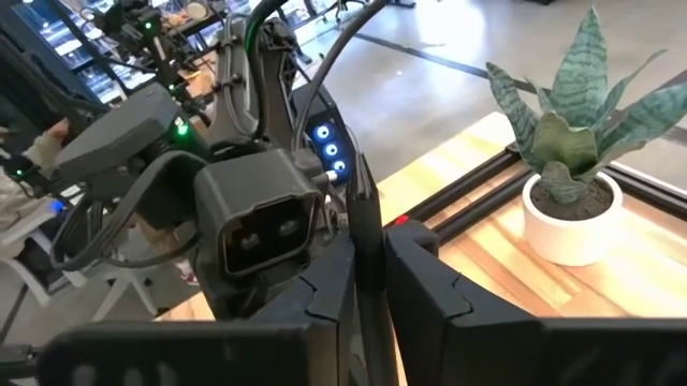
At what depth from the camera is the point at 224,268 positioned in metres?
0.17

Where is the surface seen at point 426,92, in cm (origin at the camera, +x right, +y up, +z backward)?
(58.7, 68.4, -243.9)

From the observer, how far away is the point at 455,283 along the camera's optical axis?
7.2 cm

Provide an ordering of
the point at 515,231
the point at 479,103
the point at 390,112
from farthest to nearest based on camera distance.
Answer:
the point at 390,112 → the point at 479,103 → the point at 515,231

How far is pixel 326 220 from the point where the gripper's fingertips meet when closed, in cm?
8.6

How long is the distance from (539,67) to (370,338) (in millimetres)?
2538

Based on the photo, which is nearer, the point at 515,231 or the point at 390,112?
the point at 515,231

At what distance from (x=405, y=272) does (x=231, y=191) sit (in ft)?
0.36

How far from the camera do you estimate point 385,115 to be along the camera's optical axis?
2425 mm

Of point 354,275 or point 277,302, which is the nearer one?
point 277,302

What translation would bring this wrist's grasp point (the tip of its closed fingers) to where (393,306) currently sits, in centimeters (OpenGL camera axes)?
(0.3, -1.3, 1.4)

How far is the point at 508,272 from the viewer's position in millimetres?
426

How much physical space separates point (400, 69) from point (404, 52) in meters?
0.34

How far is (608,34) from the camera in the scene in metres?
2.14

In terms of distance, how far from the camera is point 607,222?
0.36 metres

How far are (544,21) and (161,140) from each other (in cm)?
311.2

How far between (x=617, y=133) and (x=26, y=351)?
593 millimetres

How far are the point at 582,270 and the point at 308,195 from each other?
14.77 inches

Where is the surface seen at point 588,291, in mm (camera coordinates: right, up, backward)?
(267, -109, -375)

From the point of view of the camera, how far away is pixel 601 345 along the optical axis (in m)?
0.03

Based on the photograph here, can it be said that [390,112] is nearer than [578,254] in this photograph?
No

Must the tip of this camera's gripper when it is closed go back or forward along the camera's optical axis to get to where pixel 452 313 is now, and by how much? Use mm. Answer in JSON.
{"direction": "back", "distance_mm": 48}

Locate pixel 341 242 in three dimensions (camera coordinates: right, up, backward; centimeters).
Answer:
(0.0, -1.4, -9.5)

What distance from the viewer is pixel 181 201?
0.676 ft

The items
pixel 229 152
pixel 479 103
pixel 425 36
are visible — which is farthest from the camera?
pixel 425 36

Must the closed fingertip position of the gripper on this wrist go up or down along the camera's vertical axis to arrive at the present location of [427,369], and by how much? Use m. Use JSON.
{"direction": "down", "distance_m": 0.018}

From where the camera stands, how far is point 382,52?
10.800 ft
